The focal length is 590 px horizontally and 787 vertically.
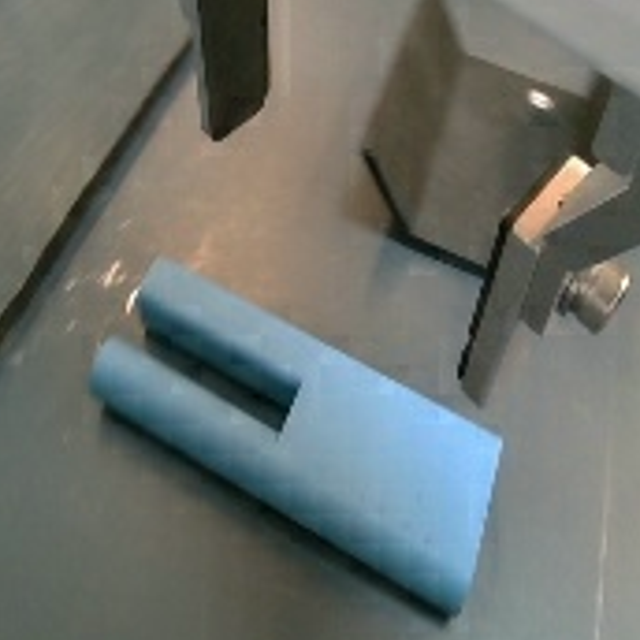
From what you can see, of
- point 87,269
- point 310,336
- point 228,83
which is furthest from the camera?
point 87,269

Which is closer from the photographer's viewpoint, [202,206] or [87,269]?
[87,269]

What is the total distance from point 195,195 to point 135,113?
4.8 centimetres

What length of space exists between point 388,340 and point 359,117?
113 millimetres

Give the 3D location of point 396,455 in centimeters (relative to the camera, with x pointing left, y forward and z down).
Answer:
(-2.7, 21.0, 3.7)

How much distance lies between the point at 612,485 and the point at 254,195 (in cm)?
18.8

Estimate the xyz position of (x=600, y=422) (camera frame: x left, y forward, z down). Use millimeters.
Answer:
(-118, 246, 32)

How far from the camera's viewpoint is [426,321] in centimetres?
26.4

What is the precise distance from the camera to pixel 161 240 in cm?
27.5

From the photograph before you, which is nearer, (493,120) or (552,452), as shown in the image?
(552,452)

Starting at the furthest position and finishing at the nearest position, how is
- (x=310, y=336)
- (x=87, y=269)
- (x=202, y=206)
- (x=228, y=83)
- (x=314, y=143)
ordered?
(x=314, y=143)
(x=202, y=206)
(x=87, y=269)
(x=310, y=336)
(x=228, y=83)

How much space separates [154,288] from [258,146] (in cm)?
9.9

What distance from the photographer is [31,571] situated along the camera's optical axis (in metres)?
0.20

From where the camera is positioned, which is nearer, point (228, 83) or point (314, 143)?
point (228, 83)

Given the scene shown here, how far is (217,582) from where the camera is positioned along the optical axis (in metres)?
0.20

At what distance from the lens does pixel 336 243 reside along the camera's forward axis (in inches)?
11.08

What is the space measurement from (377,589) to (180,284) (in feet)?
0.39

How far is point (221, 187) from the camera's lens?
0.29 meters

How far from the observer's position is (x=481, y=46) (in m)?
0.36

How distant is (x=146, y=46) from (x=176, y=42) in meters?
0.02

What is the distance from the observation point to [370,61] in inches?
13.76

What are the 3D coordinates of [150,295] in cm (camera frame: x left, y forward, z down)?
(6.9, 23.6, -0.7)

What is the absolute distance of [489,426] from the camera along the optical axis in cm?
24.2
